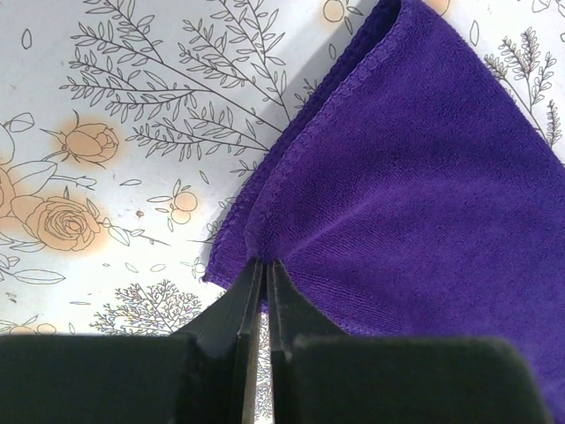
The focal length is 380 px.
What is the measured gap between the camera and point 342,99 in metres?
0.15

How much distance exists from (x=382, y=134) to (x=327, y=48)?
0.139ft

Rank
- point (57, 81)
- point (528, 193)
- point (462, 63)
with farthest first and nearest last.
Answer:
point (528, 193)
point (462, 63)
point (57, 81)

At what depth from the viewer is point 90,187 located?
15.4 cm

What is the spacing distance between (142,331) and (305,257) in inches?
3.74

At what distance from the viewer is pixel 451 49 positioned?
15.5 cm

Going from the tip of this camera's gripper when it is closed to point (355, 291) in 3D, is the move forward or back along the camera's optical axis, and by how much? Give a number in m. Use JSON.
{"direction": "forward", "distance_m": 0.048}

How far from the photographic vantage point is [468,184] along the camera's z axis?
182 millimetres

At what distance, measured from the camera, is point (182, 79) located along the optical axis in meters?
0.14

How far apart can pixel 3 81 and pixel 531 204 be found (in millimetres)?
241

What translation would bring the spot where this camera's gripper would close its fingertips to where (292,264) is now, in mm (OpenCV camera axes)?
(12, 3, 28)

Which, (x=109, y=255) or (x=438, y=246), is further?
(x=438, y=246)

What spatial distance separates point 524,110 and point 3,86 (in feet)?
0.73

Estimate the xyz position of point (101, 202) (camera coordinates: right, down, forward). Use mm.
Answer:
(-77, -4, 158)

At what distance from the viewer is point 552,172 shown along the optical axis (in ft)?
0.64

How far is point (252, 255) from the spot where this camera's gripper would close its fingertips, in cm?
1.3

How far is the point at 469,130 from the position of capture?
17.1 centimetres

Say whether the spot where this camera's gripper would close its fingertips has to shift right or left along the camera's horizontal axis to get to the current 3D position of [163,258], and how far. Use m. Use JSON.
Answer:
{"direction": "left", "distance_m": 0.049}

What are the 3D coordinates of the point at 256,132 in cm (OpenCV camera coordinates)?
(-1.1, -3.4, 15.9)

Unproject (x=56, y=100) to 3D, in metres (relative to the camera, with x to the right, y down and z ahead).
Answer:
(-0.083, -0.041, 0.136)

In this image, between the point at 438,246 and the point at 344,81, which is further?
the point at 438,246

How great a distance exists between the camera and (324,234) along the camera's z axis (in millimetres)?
176

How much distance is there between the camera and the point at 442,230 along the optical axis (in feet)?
0.64

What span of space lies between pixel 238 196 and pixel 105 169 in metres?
0.06

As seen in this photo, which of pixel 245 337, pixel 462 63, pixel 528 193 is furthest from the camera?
pixel 528 193

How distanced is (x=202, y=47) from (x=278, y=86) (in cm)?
3.3

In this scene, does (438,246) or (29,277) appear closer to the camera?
(29,277)
